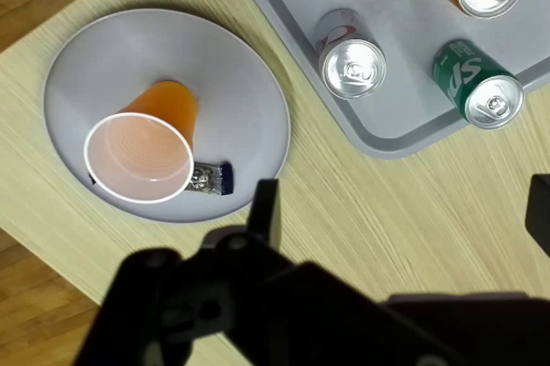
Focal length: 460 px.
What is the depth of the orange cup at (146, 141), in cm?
41.9
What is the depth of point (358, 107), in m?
0.52
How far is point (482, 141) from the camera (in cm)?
55.8
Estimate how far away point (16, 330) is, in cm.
169.8
